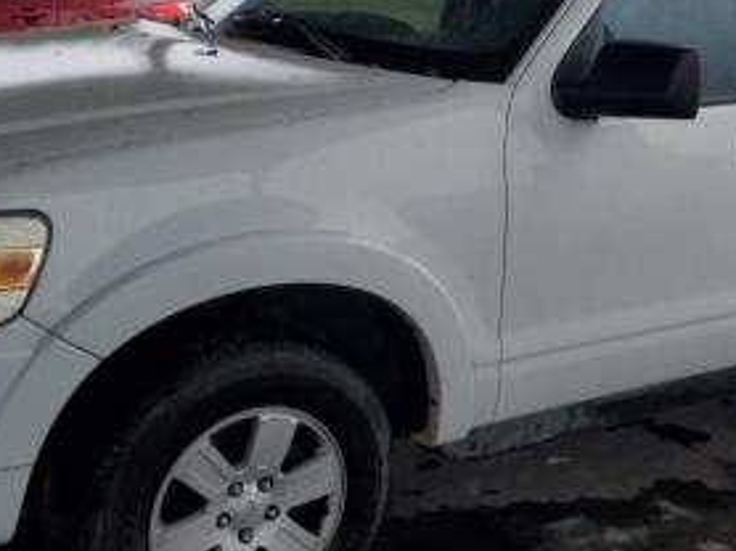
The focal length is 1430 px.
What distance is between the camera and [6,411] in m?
2.83

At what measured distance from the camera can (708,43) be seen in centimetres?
377

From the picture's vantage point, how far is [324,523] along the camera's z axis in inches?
131

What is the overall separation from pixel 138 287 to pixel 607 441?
2.35 meters

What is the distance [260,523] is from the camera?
3228 mm

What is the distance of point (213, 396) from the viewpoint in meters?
3.04

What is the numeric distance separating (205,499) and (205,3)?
1793 mm

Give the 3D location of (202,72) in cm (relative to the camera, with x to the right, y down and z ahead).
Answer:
(-39, -48, 344)

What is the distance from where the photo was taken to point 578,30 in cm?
347

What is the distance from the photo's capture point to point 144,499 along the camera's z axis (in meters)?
3.02

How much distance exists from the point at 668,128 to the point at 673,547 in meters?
1.20

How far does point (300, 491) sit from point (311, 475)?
4 centimetres

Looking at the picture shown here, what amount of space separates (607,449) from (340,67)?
1846 mm

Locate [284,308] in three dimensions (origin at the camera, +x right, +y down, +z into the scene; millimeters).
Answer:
(-187, 74, 3269)

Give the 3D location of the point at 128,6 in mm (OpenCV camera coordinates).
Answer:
(-1340, -1510, 8104)

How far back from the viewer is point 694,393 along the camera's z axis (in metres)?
3.99

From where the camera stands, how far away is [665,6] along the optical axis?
3679 millimetres

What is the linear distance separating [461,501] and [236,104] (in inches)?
63.6
